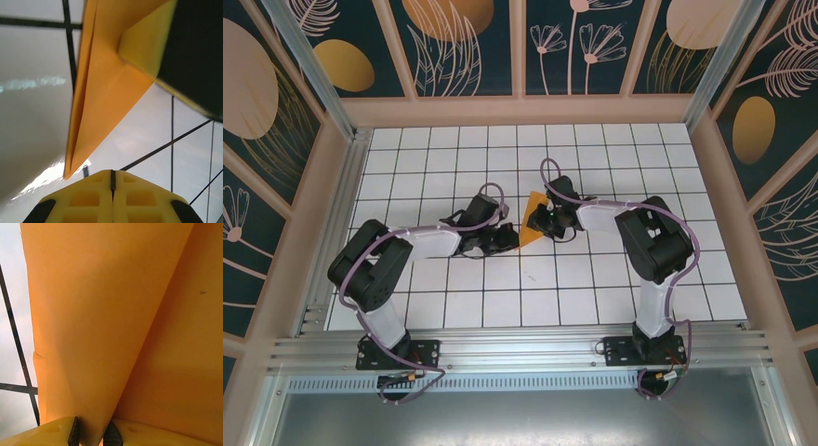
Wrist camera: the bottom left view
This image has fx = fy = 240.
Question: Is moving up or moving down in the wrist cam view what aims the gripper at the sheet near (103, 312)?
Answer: Up

